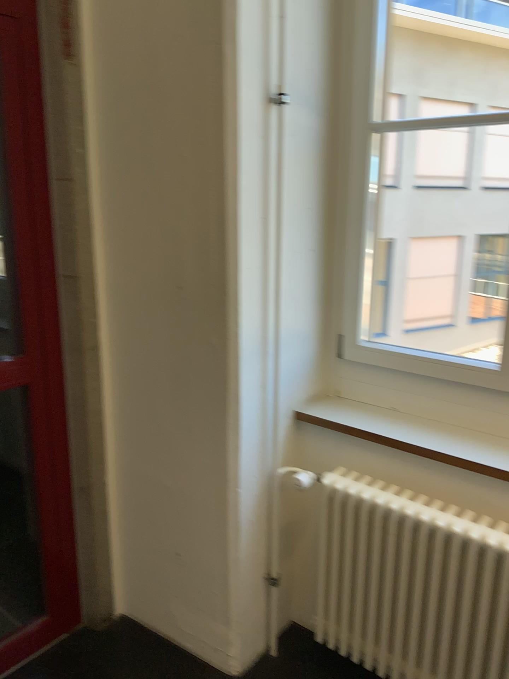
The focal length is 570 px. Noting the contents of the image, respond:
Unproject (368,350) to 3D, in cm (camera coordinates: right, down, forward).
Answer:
(41, 6, 199)

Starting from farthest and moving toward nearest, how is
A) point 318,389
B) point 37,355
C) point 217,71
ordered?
point 318,389, point 37,355, point 217,71

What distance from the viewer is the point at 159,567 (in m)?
2.04

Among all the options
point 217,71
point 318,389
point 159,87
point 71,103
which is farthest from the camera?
point 318,389

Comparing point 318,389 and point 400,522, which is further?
point 318,389

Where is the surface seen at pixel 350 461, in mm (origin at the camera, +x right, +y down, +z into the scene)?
(321, 430, 1879)

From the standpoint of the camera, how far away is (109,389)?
6.57 feet

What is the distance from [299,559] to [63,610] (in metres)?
0.91

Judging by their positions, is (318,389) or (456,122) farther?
(318,389)

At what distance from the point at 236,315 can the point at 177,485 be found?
0.63m

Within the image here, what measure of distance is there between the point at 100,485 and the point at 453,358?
4.33 ft

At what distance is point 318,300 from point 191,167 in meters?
0.70

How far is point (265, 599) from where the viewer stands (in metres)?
2.12

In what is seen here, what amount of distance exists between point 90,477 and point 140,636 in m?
0.63

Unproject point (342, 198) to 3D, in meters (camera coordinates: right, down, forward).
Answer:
(0.31, -0.46, 1.96)

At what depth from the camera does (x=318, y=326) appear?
6.82 feet

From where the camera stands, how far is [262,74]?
1637 millimetres

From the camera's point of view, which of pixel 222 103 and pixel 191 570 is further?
pixel 191 570

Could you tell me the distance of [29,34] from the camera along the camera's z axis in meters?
1.69

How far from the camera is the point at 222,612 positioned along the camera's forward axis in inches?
75.0

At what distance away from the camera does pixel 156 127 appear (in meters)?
1.66

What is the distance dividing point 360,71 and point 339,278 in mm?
682

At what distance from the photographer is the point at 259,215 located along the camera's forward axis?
67.8 inches
